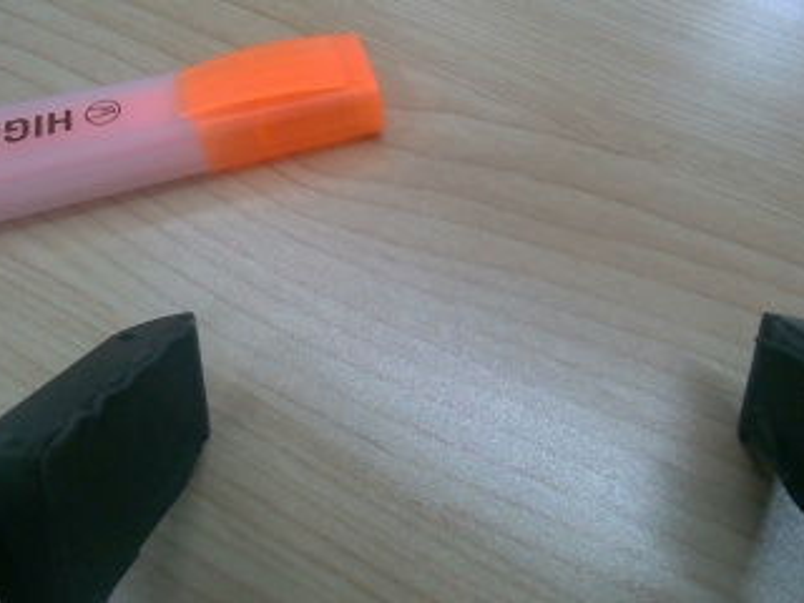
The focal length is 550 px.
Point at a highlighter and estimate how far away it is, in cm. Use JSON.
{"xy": [131, 124], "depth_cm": 11.0}
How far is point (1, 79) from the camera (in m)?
0.136
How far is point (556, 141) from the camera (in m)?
0.126
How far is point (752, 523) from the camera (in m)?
0.090
